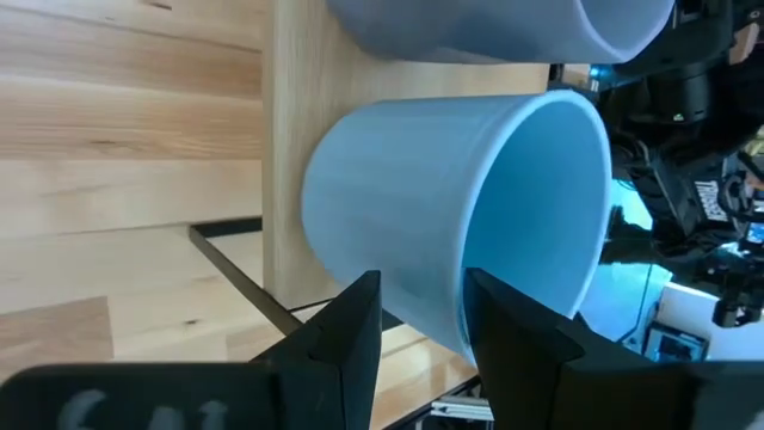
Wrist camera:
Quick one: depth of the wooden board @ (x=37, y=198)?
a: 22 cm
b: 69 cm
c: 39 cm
a
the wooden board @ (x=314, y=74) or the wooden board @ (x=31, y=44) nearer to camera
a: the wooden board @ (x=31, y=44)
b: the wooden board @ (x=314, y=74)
b
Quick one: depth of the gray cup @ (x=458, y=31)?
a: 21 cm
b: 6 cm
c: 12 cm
c
